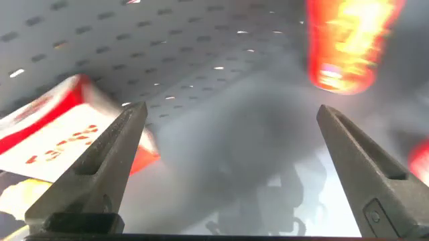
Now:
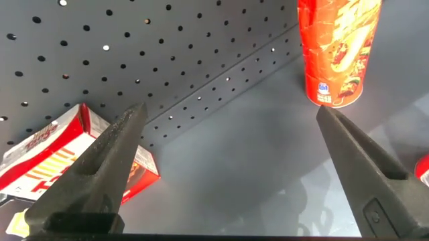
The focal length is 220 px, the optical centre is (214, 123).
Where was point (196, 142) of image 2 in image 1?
[195, 123]
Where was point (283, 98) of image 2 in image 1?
[286, 82]
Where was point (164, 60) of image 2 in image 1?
[165, 34]
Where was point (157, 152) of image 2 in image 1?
[157, 132]
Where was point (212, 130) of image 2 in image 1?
[212, 112]
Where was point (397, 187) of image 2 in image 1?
on the gripper
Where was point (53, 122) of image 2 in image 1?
[48, 93]
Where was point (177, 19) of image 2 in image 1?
out of view
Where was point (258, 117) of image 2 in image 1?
[259, 100]
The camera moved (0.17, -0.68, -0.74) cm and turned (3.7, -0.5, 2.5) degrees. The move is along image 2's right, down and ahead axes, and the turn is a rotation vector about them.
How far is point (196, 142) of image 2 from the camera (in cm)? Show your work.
In image 1: (195, 123)
Lens distortion: small
With the camera's turn undone = (195, 123) rotated by (-3.7, 0.5, -2.5) degrees = (197, 138)
Disparity in y = 138 - 142 = -4 px, too small to triangulate
Depth ≈ 32.2 cm
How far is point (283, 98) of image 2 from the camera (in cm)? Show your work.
In image 1: (286, 82)
Lens distortion: small
With the camera's turn undone = (286, 82) rotated by (-3.7, 0.5, -2.5) degrees = (286, 93)
Disparity in y = 93 - 98 = -5 px, too small to triangulate
Depth ≈ 31.2 cm
